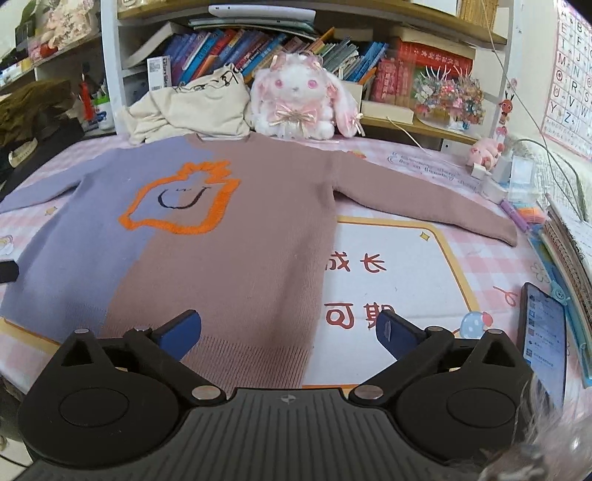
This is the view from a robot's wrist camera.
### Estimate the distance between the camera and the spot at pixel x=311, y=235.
about 27.7 cm

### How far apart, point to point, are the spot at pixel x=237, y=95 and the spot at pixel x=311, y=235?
about 41.4 cm

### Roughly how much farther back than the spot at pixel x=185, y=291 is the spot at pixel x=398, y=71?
about 28.4 cm

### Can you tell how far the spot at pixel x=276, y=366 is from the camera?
about 17.4 cm

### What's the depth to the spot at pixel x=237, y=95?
about 52.0 cm

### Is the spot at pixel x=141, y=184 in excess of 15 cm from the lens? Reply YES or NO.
YES

